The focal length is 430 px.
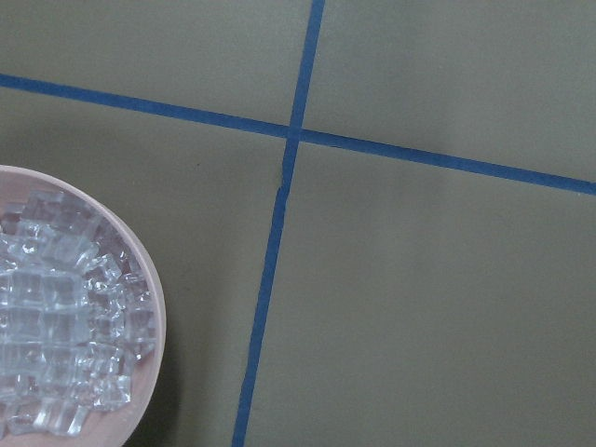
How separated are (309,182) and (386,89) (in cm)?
9.8

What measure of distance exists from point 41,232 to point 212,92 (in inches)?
6.42

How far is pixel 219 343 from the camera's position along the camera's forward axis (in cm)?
35.2

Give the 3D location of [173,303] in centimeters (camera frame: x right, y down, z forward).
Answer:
(-10.2, 6.6, 35.1)

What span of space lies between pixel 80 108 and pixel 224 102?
0.116 m

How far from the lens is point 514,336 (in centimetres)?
35.9

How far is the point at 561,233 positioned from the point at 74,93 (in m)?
0.414

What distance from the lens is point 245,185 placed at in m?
0.350

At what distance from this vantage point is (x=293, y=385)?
1.163 feet

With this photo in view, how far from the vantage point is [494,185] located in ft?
1.168

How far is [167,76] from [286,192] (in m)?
0.133

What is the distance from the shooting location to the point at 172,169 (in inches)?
13.70

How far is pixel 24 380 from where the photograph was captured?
0.289 meters

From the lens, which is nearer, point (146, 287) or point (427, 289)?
point (146, 287)

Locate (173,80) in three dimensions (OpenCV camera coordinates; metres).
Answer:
(-0.101, -0.114, 0.347)

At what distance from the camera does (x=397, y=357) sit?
357 millimetres

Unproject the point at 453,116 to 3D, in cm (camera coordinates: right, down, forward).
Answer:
(12.6, -8.6, 35.4)

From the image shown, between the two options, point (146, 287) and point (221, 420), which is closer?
point (146, 287)

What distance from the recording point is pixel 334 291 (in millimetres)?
354

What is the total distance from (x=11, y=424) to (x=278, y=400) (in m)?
0.192

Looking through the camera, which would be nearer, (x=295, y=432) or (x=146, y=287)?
(x=146, y=287)
